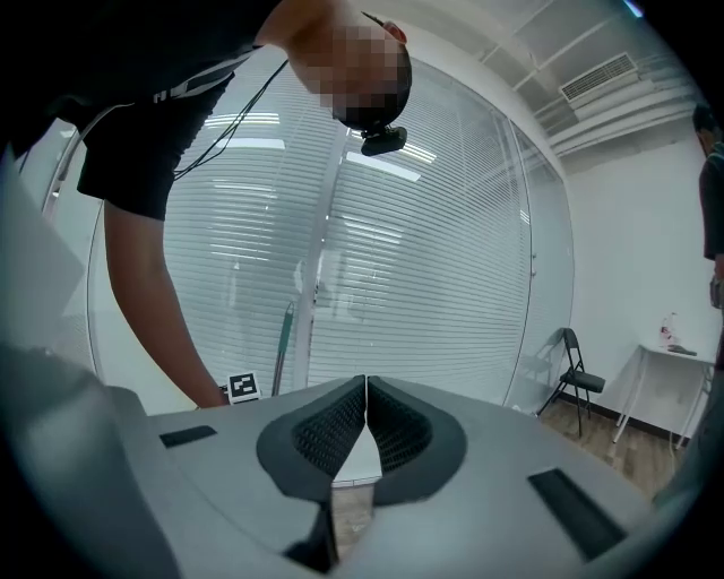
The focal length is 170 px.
Seen from the camera, which is farther off, the spot at pixel (x=300, y=310) or the spot at pixel (x=480, y=300)? the spot at pixel (x=480, y=300)
Need depth of the handle at (x=283, y=334) from the camera. Report lengths in millimetres. 433 millimeters
Give the depth of the spot at pixel (x=479, y=232) relative to the camera. Report lengths in millimetres. 603 millimeters
Is the spot at pixel (x=312, y=183) located more distant from the camera compared to the spot at pixel (x=369, y=450)? no
distance camera the spot at pixel (x=239, y=293)
Report lengths in millimetres. 403 millimeters
